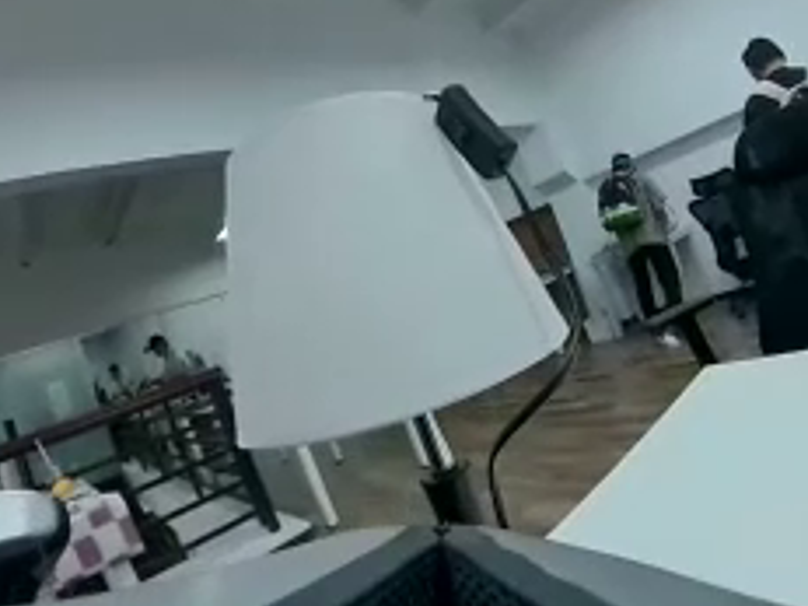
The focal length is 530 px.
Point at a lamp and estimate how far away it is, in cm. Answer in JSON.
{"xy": [372, 271], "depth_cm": 24.9}
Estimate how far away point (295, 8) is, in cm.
329.0
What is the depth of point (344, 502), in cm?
283.3
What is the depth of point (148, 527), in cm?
248.8
